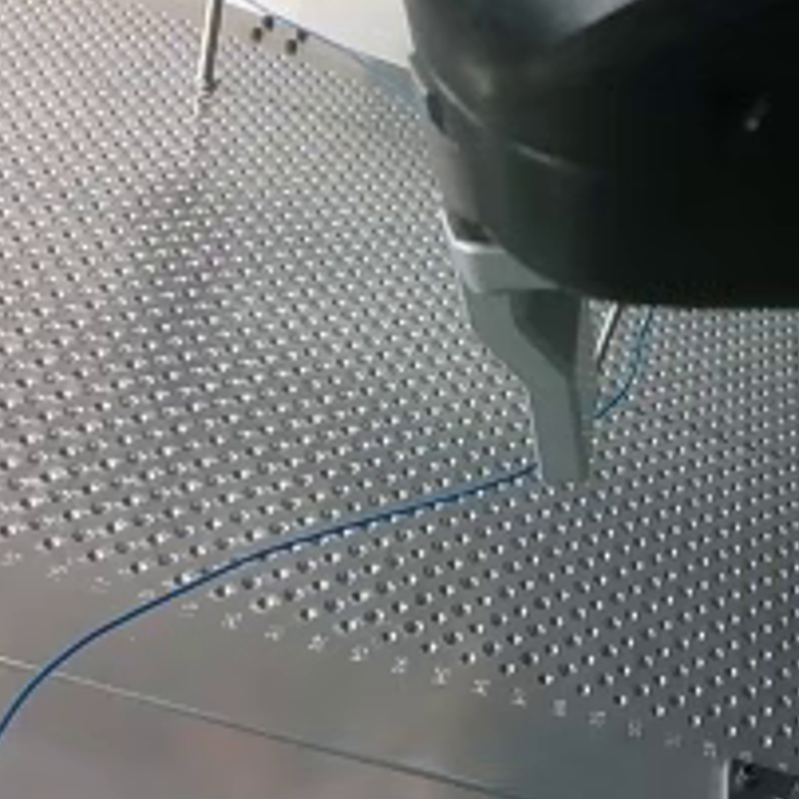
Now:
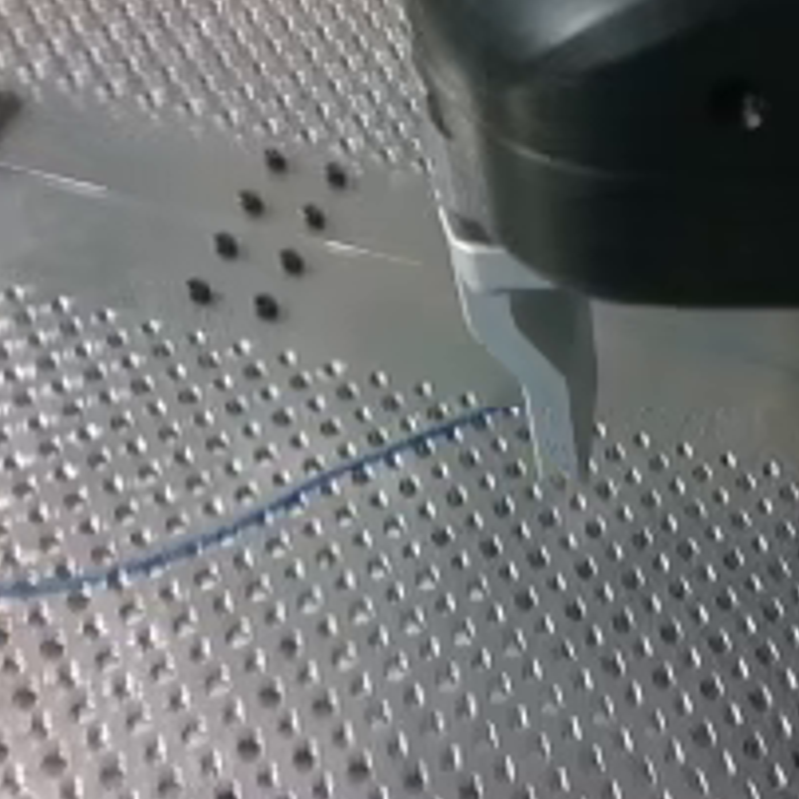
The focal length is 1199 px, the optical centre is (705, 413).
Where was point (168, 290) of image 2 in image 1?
out of view
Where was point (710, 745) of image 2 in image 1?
out of view
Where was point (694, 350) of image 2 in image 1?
[232, 751]
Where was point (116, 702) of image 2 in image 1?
out of view
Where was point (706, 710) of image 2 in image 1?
out of view
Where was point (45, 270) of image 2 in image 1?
out of view
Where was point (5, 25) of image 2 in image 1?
out of view
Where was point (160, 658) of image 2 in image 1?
out of view
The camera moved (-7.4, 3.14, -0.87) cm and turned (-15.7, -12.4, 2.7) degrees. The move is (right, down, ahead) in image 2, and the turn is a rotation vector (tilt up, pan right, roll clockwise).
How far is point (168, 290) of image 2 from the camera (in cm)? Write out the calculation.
In image 1: out of view, so can't triangulate
Depth by eye: about 54.0 cm
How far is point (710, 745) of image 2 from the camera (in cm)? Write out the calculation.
In image 1: out of view, so can't triangulate
Depth by eye: about 46.0 cm
